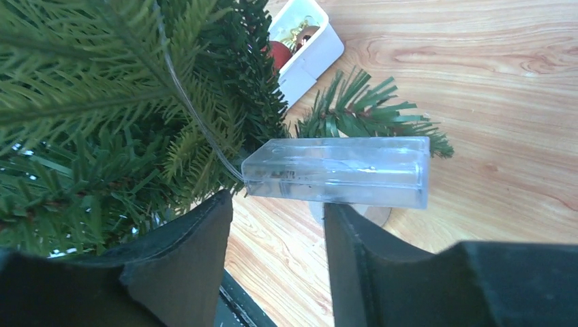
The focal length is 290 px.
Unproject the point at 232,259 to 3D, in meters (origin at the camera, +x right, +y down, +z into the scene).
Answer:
(-0.081, 0.147, 0.441)

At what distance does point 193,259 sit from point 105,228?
1.56 inches

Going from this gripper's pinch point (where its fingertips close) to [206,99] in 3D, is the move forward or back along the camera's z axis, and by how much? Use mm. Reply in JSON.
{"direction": "back", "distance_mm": 24}

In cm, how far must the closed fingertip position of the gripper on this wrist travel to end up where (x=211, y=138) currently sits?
4.4

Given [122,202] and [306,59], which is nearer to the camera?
[122,202]

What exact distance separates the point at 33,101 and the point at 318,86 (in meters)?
0.37

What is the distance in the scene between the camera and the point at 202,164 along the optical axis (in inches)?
5.19

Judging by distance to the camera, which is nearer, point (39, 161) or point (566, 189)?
point (39, 161)

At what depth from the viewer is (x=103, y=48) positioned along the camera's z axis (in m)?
0.09

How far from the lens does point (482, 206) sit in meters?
0.25

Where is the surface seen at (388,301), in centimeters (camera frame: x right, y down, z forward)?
(2.0, 2.7, 5.5)

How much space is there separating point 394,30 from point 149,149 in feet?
1.13

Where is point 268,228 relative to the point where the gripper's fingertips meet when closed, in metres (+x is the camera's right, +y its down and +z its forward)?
(-0.018, 0.075, 0.261)

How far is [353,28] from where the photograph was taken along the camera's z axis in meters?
0.40

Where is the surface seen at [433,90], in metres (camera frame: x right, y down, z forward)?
(0.156, -0.075, 0.308)

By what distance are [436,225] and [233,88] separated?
234mm

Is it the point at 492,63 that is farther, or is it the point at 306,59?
the point at 306,59

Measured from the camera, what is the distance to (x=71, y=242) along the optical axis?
0.336 feet

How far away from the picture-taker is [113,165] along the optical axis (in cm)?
10.5

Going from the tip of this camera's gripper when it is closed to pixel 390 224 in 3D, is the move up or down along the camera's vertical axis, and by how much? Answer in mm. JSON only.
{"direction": "down", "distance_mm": 47}

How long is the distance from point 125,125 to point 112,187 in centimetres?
2.4

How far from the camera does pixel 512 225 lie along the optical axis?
237 mm

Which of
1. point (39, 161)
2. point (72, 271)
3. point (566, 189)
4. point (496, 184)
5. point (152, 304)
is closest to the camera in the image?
point (72, 271)

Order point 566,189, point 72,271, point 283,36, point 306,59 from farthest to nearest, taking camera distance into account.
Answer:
point 283,36
point 306,59
point 566,189
point 72,271

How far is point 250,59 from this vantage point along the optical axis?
13.4 centimetres

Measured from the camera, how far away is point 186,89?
4.46 inches

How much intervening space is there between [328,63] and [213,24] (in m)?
0.31
